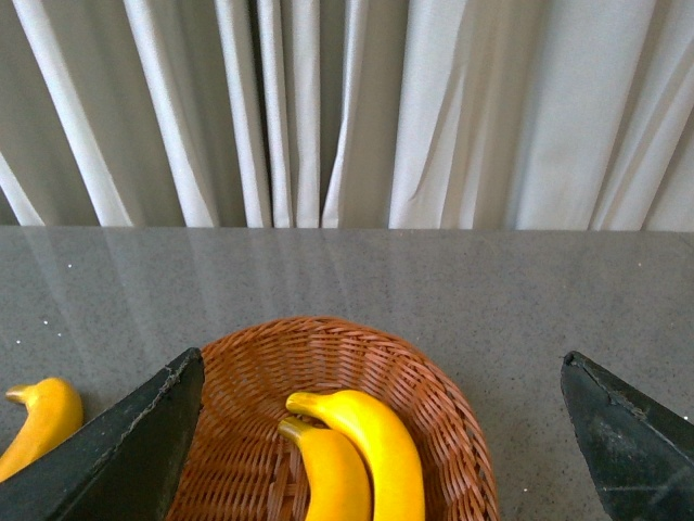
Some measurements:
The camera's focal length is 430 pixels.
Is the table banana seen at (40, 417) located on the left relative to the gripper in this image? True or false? True.
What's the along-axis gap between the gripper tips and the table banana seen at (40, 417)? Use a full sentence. The along-axis distance from the fingertips to the table banana seen at (40, 417) works out to 15.1 cm.
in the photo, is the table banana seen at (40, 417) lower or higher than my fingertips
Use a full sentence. In the photo, the table banana seen at (40, 417) appears lower than the fingertips.
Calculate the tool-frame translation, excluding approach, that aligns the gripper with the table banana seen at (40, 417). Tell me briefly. Move 24.5 cm to the left and 19.8 cm down.
